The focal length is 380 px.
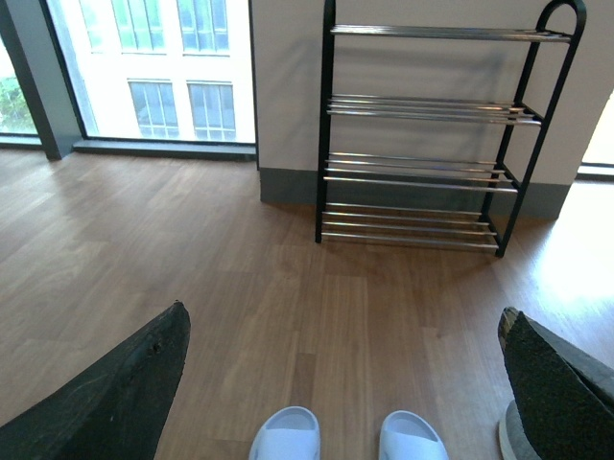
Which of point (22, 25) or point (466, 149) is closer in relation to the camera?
point (466, 149)

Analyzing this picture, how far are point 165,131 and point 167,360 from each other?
1.770 m

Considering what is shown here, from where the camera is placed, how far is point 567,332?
0.766m

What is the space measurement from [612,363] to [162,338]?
2.942 ft

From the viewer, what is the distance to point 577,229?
109.1 centimetres

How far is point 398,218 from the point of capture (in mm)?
1139

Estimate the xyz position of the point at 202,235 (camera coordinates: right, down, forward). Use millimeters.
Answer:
(-292, 0, 1081)

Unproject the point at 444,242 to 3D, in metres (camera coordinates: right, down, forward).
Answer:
(0.367, 0.020, 1.014)

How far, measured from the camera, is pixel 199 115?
163.0cm

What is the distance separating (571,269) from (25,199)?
1.637 meters

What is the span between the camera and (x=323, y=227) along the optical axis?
3.628 ft

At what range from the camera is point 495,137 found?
1036 millimetres

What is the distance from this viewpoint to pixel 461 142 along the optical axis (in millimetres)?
1054

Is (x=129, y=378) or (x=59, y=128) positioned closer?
(x=129, y=378)

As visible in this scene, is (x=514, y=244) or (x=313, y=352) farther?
(x=514, y=244)

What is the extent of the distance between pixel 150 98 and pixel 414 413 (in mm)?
1563

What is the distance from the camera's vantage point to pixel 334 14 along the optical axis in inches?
29.36
